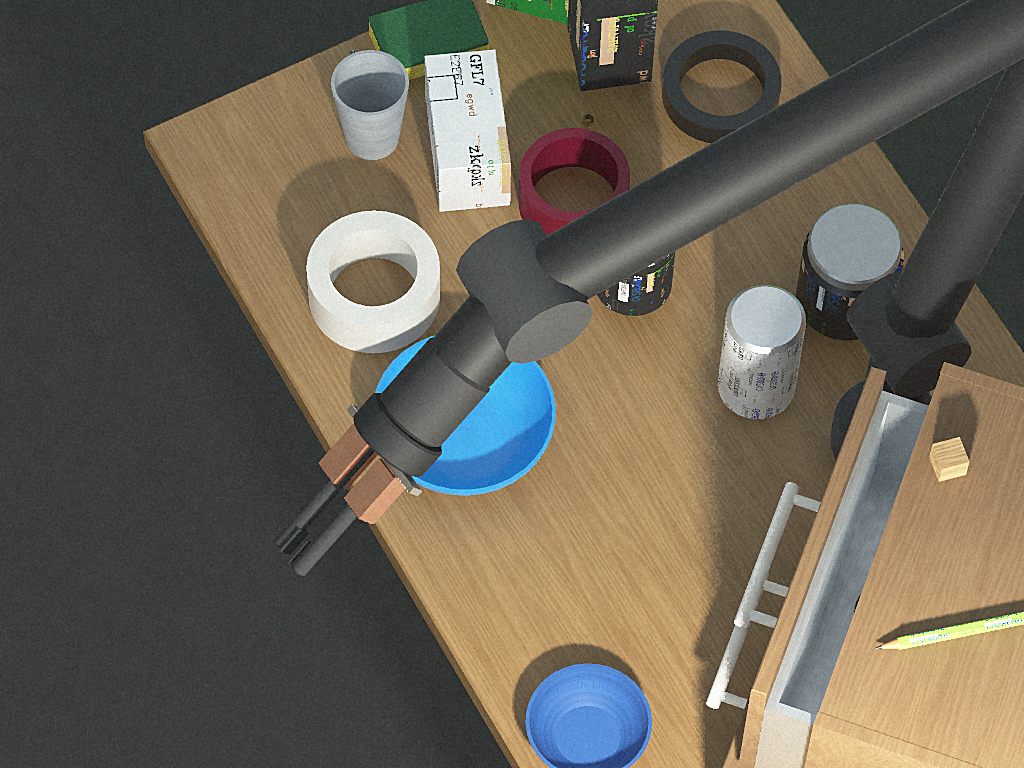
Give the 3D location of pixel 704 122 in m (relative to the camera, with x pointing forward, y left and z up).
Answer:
(3.226, -0.169, 0.230)

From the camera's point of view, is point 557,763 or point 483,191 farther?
point 483,191

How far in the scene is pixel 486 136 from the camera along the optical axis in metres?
3.163

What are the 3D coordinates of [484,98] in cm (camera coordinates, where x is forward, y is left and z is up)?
(318.1, 2.4, 24.8)

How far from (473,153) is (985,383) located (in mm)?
593

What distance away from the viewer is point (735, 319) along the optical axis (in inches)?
118.84

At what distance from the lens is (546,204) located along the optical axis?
315.6 cm

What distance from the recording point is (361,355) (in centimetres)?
313.8

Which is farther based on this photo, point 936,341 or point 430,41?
point 430,41

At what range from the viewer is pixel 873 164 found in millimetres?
3236

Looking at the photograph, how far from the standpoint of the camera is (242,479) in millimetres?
4106

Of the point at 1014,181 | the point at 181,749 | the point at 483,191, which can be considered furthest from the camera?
the point at 181,749

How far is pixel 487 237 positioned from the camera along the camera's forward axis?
8.657 ft

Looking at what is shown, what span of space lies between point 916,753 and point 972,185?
0.439 meters

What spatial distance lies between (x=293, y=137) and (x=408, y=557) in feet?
1.395

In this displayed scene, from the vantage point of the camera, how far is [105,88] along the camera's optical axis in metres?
4.353

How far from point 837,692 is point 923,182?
5.750 feet
